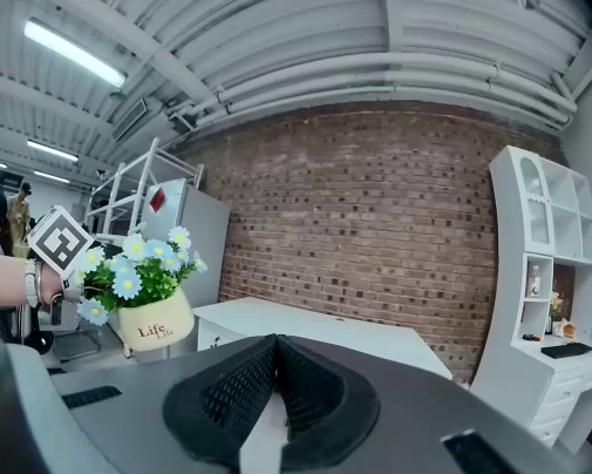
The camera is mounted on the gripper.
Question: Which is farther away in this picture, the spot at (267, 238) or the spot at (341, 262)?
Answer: spot at (267, 238)

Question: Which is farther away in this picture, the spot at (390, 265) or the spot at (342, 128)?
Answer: spot at (342, 128)

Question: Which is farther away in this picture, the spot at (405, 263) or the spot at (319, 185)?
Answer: spot at (319, 185)

